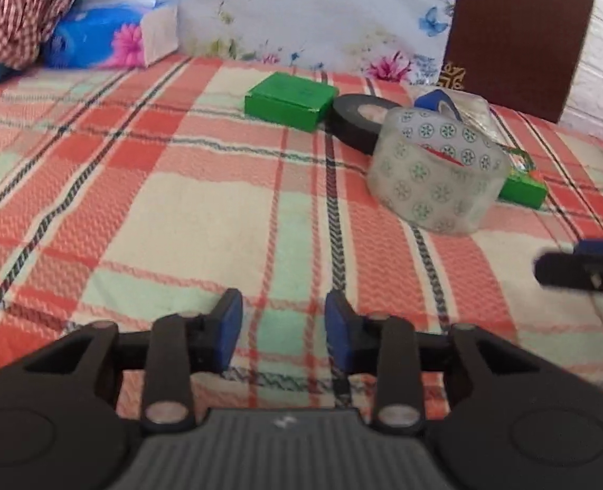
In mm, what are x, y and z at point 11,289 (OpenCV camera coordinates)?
(-130, 24, 143)

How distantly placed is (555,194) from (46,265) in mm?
379

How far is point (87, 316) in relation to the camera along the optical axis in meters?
0.14

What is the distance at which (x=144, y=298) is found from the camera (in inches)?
6.21

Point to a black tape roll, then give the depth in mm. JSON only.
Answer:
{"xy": [357, 120], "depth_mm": 289}

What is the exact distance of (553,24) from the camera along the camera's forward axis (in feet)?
1.24

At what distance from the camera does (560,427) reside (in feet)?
0.17

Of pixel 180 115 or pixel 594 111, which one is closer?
pixel 180 115

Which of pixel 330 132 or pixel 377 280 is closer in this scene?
pixel 377 280

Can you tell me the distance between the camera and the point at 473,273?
203 millimetres

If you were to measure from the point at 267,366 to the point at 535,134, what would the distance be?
40.7 cm

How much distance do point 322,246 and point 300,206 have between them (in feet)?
0.11

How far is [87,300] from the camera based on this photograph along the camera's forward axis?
150 mm

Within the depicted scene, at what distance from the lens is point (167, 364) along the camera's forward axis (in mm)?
75

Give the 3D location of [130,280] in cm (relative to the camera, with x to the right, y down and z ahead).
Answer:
(-7.6, 1.7, 16.3)

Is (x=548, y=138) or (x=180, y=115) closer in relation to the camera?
(x=180, y=115)

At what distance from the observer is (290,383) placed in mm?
141

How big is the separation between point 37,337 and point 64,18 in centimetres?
37.5
